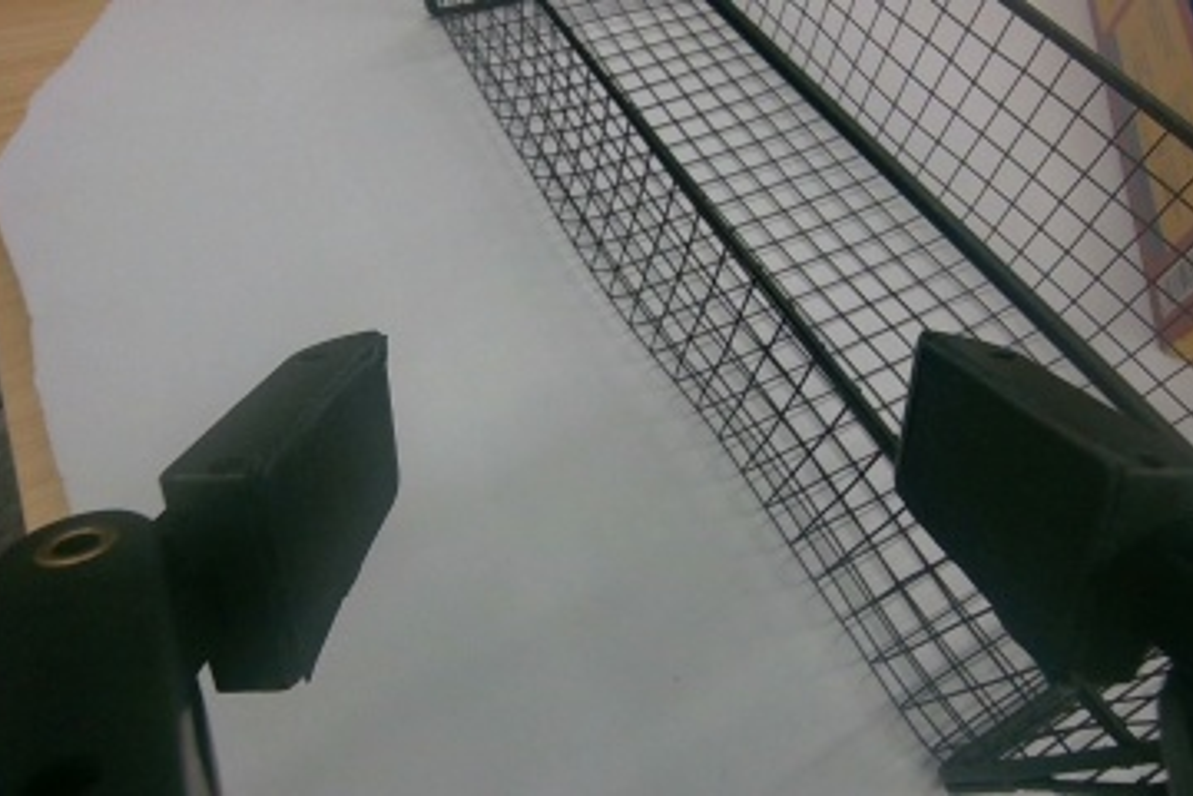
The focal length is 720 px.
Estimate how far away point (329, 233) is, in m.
0.273
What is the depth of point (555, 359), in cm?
25.1
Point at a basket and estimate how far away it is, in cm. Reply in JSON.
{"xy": [833, 174], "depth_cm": 30.7}
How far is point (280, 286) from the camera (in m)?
0.259
